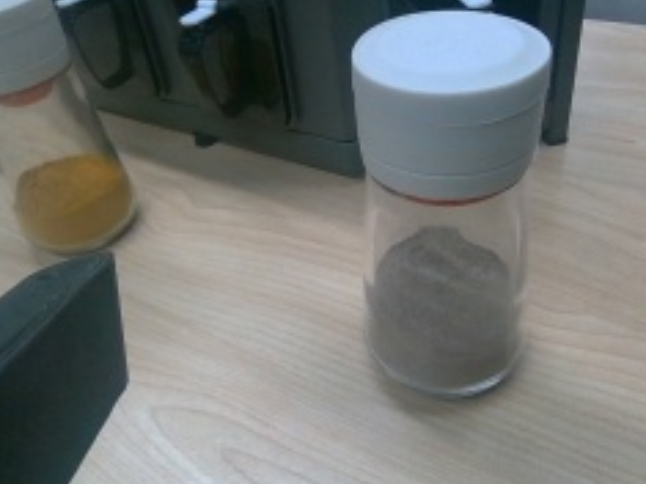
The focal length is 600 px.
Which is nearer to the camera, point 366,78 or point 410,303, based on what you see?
point 366,78

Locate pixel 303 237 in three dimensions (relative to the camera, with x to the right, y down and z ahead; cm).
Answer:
(-1.0, -0.2, 33.2)

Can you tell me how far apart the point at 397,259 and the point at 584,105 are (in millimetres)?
270

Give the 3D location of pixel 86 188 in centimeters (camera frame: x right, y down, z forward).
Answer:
(-12.7, -2.9, 32.4)

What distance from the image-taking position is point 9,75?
0.278m

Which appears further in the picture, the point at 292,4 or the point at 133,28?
the point at 133,28

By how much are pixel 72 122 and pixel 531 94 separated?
0.778 feet

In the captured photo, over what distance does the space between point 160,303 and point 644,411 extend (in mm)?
224

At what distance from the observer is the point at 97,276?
0.083 m

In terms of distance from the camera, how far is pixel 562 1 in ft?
1.025

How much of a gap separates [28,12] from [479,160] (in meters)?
0.220

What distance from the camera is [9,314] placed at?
73 mm

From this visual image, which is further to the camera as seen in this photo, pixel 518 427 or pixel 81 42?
pixel 81 42

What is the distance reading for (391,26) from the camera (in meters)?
0.188

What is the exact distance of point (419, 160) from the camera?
6.76 inches

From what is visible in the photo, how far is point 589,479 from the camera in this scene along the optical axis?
0.208 metres

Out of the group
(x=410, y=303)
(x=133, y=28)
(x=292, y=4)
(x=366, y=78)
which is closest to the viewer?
(x=366, y=78)

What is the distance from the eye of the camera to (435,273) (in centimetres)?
20.1

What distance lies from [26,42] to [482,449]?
26.3cm

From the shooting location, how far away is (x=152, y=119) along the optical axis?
1.476 ft

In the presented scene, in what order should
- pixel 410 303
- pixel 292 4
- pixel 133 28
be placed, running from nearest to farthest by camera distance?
pixel 410 303
pixel 292 4
pixel 133 28

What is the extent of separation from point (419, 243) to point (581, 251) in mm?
141

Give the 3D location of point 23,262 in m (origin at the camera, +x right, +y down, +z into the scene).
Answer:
(-0.173, 0.012, 0.350)
